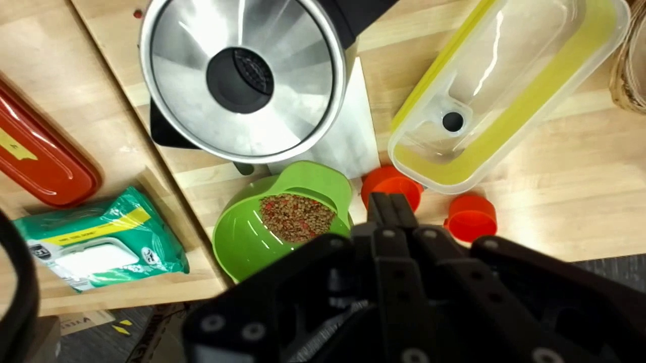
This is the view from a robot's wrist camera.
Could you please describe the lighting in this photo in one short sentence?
The scene is brightly lit, with shiny reflections on the metal lid.
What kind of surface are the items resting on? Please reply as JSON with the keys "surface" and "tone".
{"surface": "wood", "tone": "light"}
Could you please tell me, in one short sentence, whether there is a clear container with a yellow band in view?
Yes, there is a clear container with a yellow band in view.
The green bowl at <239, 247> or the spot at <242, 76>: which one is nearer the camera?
The spot at <242, 76>.
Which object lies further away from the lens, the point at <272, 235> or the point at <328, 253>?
The point at <272, 235>.
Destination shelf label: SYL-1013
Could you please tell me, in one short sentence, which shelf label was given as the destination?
The destination shelf label is SYL-1013.
